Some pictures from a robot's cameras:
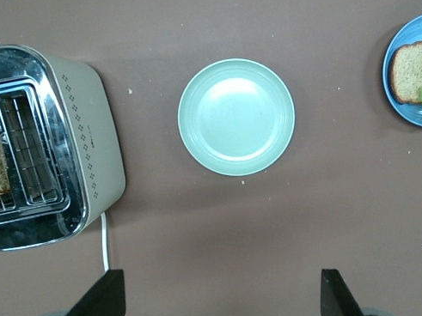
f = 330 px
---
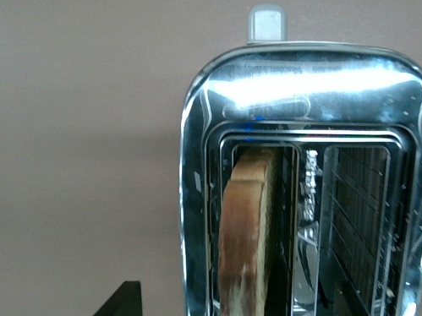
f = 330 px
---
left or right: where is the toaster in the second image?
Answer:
right
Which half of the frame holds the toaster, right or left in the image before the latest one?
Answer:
left
